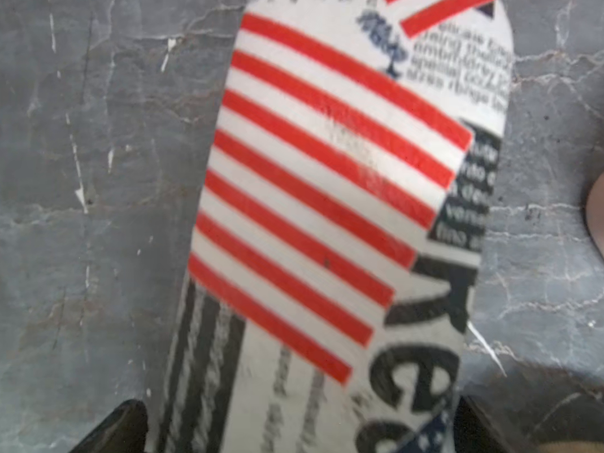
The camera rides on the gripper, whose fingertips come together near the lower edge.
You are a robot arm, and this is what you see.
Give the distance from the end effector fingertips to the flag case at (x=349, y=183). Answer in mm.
Roughly 64 millimetres
